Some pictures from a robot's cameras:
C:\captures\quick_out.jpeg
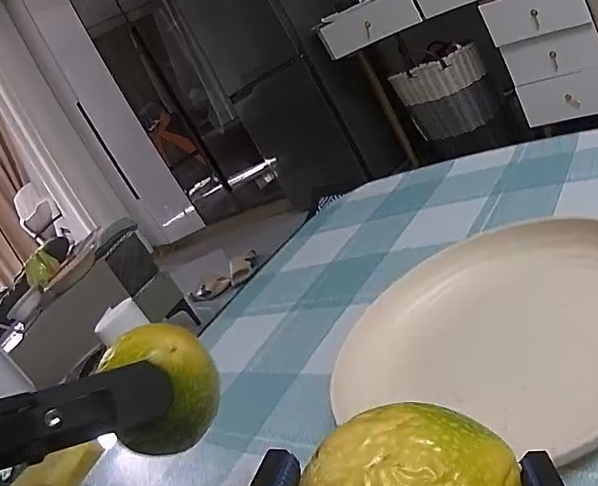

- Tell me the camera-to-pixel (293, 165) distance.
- Approx. 2.27 m.
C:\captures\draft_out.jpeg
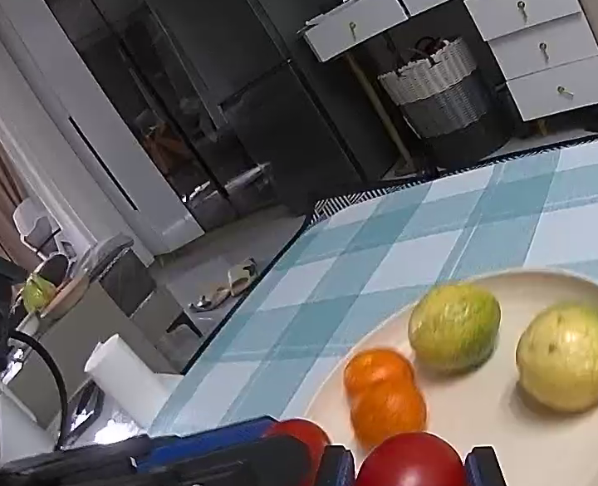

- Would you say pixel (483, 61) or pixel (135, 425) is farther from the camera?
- Pixel (483, 61).
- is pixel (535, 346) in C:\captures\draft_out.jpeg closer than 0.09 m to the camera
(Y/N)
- N.
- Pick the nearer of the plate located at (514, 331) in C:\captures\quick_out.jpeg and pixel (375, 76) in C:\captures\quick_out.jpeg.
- The plate located at (514, 331) in C:\captures\quick_out.jpeg.
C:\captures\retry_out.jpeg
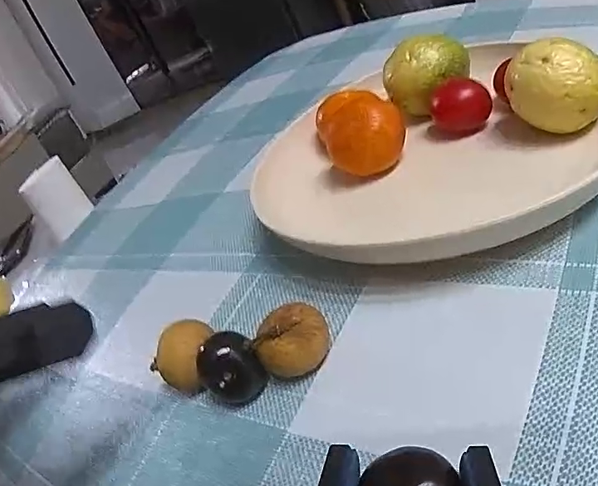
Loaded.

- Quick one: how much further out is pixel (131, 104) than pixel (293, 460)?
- Approx. 2.75 m.
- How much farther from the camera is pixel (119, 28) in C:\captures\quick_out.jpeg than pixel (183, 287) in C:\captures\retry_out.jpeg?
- 2.40 m.
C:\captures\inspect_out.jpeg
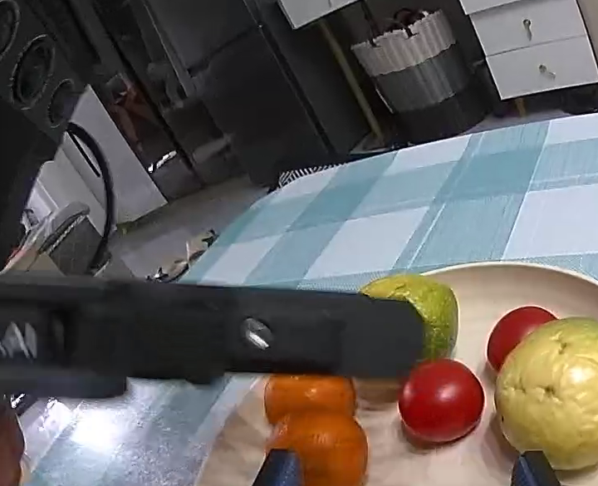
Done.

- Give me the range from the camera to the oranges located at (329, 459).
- Approx. 0.16 m.
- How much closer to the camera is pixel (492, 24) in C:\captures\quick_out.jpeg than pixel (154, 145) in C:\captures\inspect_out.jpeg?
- 1.27 m.
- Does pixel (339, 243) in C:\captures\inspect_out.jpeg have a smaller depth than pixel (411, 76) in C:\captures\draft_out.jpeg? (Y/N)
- Y.
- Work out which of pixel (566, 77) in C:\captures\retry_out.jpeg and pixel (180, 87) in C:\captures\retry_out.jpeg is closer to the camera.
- Pixel (566, 77) in C:\captures\retry_out.jpeg.
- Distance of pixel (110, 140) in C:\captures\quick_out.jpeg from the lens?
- Approx. 2.99 m.
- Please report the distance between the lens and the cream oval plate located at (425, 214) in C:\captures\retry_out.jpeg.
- Approx. 0.21 m.
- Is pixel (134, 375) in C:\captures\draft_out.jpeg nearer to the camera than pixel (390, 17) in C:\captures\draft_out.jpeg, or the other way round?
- Pixel (134, 375) in C:\captures\draft_out.jpeg.
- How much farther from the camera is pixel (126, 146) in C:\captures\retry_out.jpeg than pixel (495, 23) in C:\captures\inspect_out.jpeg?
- 1.01 m.
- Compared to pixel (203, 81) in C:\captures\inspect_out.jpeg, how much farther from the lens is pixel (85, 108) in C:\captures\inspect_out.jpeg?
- Approx. 0.71 m.
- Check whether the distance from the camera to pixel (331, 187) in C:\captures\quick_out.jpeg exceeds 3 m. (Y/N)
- N.
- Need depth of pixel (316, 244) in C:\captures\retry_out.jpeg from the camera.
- Approx. 0.19 m.
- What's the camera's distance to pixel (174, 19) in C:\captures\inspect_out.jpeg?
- Approx. 1.98 m.
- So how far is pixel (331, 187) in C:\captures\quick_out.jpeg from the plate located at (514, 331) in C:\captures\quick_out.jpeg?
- Approx. 1.96 m.
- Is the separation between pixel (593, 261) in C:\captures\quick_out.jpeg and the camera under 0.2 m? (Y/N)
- N.
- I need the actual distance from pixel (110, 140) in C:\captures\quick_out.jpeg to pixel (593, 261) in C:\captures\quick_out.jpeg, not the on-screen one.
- Approx. 3.12 m.
